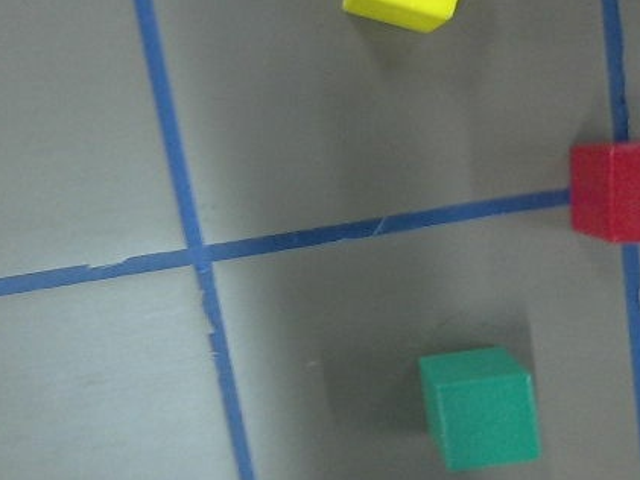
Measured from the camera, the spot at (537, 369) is 41.8 centimeters away.
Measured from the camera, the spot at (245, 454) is 41.9 centimeters away.
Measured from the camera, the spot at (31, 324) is 39.6 centimeters away.
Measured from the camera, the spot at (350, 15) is 37.2 centimeters away.
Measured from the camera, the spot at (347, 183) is 39.1 centimeters away.
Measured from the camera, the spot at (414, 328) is 40.9 centimeters away.
